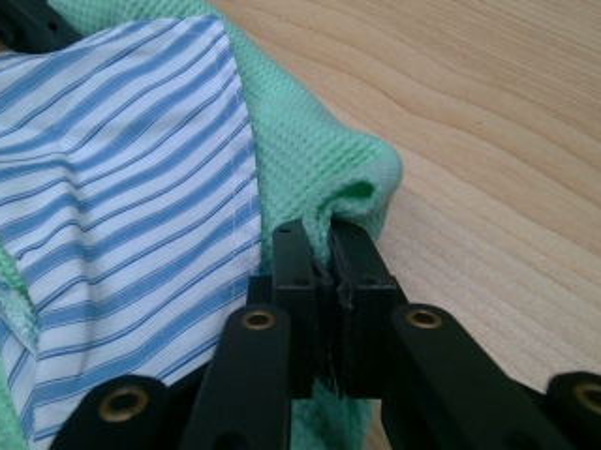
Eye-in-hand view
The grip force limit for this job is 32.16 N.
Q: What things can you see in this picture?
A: I can see a green textured cloth, blue-and-white striped fabric and black gripper parts.
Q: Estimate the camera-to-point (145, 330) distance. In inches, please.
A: approx. 3.6 inches
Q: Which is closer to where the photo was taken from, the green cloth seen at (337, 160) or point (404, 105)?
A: the green cloth seen at (337, 160)
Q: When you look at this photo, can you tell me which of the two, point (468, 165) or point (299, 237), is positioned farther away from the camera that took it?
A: point (468, 165)
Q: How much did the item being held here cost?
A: I can't tell what it cost from a photo.
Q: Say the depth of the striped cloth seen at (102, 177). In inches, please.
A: approx. 4.5 inches
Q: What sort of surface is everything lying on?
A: It is lying on a light surface with a wood-grain look.
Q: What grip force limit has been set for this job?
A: The grip force limit is 32.16 N.
